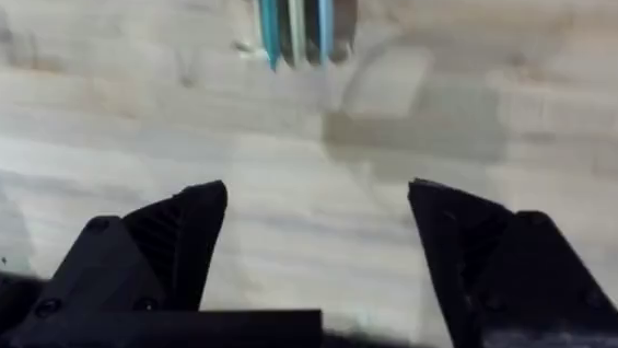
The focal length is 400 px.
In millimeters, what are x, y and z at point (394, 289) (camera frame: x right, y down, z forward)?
(108, 145, 506)

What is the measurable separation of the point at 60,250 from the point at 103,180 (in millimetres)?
128

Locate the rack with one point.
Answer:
[294, 18]

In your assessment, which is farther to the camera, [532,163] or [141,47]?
[141,47]

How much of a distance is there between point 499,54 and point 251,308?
1.425 feet

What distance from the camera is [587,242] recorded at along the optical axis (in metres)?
0.459

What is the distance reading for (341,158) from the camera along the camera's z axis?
477mm

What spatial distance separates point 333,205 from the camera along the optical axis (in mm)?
492

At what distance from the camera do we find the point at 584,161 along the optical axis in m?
0.438

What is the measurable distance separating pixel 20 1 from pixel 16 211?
0.277 metres

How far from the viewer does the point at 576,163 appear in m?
0.440

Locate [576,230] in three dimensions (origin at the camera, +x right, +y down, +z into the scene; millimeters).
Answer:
(309, 65, 457)

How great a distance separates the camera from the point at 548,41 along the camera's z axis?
413 millimetres

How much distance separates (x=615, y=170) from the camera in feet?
1.429

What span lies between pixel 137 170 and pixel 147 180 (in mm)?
18

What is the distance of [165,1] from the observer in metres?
0.461

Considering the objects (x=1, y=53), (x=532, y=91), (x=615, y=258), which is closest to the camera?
(x=532, y=91)

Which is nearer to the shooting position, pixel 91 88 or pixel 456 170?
pixel 456 170
